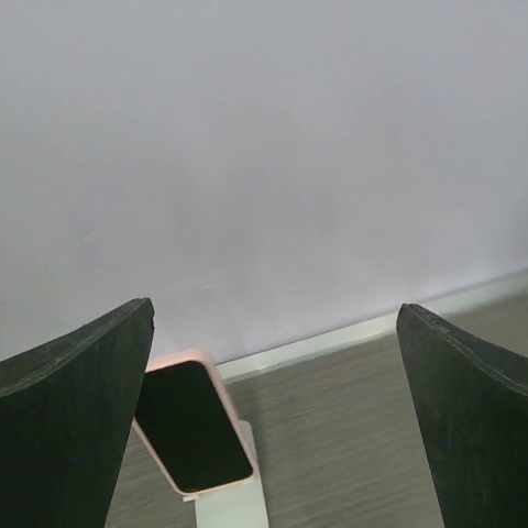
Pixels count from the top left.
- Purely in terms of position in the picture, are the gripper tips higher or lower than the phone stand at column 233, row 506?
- Higher
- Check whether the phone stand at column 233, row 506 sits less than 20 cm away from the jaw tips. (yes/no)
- No
